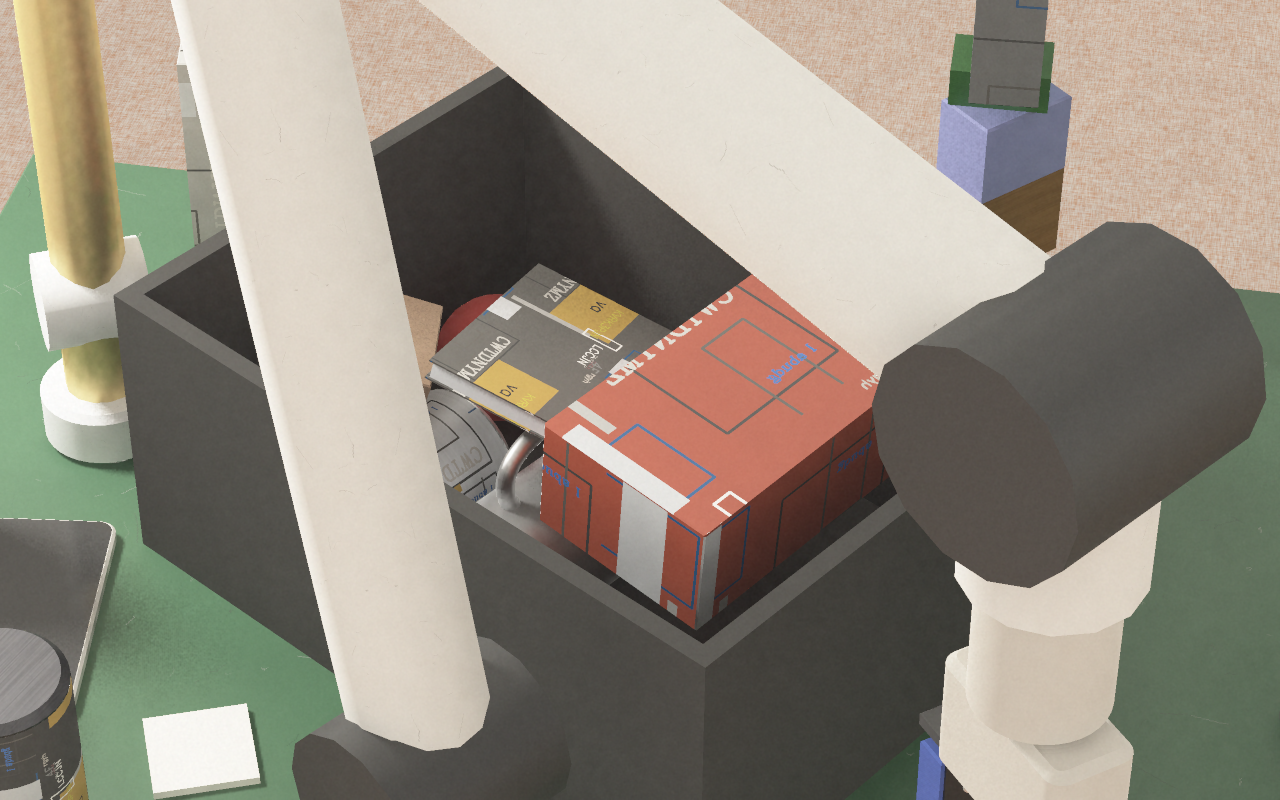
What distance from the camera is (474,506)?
159.1cm

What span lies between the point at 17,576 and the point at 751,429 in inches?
16.69

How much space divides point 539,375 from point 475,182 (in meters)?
0.195

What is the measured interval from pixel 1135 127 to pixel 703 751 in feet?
7.561

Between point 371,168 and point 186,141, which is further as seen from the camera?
point 186,141

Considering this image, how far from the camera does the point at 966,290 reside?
1038 millimetres

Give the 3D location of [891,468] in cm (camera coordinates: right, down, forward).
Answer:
(7.9, 2.1, 105.7)

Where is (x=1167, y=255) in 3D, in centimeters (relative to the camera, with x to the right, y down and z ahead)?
(16.3, -4.5, 104.1)

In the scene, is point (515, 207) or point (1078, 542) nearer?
point (1078, 542)

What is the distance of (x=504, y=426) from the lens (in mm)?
1895

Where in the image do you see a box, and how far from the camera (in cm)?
[714,453], 161.5 cm

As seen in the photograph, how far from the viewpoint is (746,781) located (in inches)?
62.56

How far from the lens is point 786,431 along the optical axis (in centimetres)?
162.8

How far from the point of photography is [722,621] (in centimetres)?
177.4

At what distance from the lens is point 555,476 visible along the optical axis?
1.638 metres

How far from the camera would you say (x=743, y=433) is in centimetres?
162.5

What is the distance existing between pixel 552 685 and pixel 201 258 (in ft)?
1.012

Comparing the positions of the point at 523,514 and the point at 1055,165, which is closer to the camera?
the point at 523,514
